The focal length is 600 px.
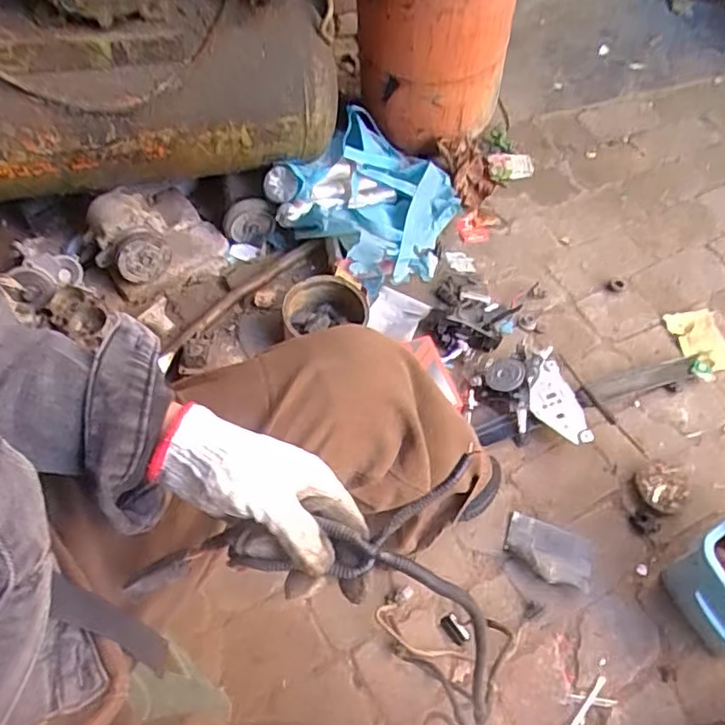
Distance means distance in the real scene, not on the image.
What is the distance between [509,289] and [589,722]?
76.3 centimetres

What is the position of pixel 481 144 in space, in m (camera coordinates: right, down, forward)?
(0.274, -0.500, 1.406)

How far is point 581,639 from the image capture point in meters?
0.888

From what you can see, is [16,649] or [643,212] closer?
[16,649]

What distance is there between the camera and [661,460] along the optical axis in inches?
40.69

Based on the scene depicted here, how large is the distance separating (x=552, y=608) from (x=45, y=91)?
3.528ft

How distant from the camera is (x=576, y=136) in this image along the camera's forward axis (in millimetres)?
1513

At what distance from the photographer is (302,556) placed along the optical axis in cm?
37.2

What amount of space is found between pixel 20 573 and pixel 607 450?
3.273ft

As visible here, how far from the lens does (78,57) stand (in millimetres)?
865

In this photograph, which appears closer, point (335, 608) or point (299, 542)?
point (299, 542)

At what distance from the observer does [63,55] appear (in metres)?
0.860

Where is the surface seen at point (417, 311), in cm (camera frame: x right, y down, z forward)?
(10.5, -9.6, 115.2)

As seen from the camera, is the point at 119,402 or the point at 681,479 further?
the point at 681,479

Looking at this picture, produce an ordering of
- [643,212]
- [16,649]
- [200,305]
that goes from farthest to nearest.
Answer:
[643,212] → [200,305] → [16,649]

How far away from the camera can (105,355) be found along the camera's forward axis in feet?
1.352

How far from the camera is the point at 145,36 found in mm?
882

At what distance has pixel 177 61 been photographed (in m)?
0.923

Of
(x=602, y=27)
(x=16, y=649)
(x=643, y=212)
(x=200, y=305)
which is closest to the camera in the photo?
(x=16, y=649)

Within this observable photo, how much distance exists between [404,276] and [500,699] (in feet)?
2.461

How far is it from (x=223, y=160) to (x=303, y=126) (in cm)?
15.0

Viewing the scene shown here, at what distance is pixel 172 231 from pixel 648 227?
1.033 metres

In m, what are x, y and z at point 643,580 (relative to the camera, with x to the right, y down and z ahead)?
(0.446, 0.345, 0.943)
